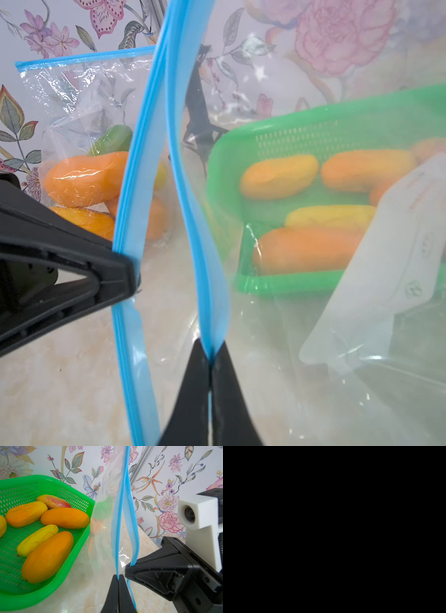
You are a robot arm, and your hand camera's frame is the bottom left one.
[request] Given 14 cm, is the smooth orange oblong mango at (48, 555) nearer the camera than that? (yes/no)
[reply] no
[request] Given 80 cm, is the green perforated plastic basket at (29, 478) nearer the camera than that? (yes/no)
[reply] yes
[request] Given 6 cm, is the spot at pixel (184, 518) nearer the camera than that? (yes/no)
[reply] no
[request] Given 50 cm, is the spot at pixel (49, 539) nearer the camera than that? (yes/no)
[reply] yes
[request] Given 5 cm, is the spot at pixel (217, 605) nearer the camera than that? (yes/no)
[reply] no
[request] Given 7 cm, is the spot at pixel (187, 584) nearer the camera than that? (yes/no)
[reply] no
